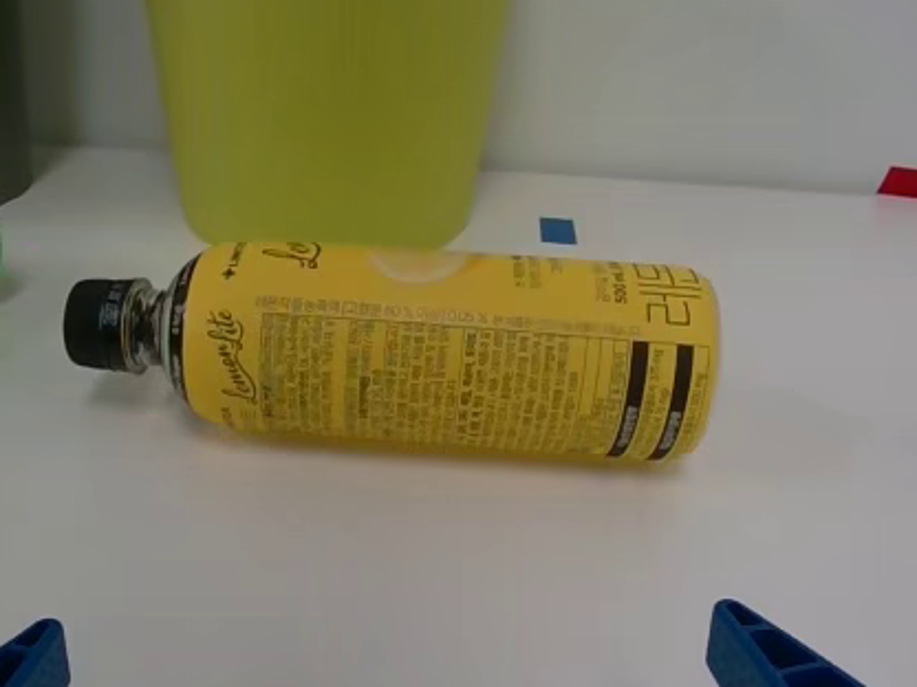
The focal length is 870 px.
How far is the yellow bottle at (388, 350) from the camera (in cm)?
27.2
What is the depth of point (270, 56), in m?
0.37
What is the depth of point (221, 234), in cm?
43.2
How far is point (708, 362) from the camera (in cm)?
25.4
